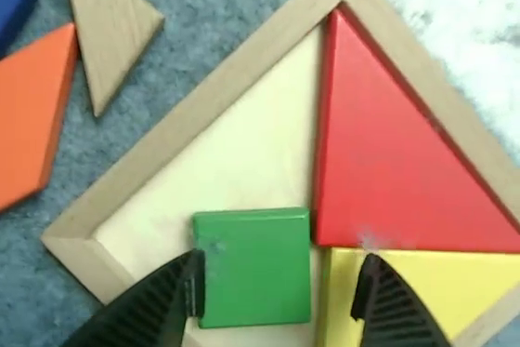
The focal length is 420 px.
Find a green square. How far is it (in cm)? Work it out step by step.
Location: (256, 248)
Edge pixels: (250, 211), (256, 325)
Size in the image = sqrt((256 - 250)^2 + (325 - 211)^2) = 114 px
Actual size: about 3.5 cm
Distance from the camera = focal length * actual size / size in the image = 420 * 3.5 / 114 = 12.9 cm
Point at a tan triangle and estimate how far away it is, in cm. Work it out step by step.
Location: (118, 22)
Edge pixels: (79, 38), (162, 21)
Size in the image = sqrt((162 - 79)^2 + (38 - 21)^2) = 85 px
Actual size: about 2.3 cm
Distance from the camera = focal length * actual size / size in the image = 420 * 2.3 / 85 = 11.4 cm
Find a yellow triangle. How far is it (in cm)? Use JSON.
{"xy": [459, 286], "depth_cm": 12.9}
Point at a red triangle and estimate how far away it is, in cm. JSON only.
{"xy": [395, 188], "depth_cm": 12.4}
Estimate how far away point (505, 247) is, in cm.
12.9
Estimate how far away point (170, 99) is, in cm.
12.8
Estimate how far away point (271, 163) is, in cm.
12.9
